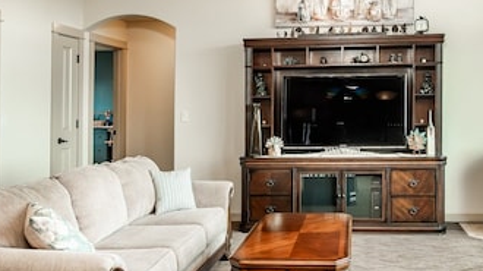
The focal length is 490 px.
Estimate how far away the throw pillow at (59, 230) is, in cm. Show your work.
Opposite edges: (25, 238), (93, 244)
True size ~ 34.3 cm
Size in the image = sqrt((93 - 25)**2 + (244 - 238)**2) = 68 px
Distance = focal length * true size / size in the image = 490 * 34.3 / 68 = 247.2 cm
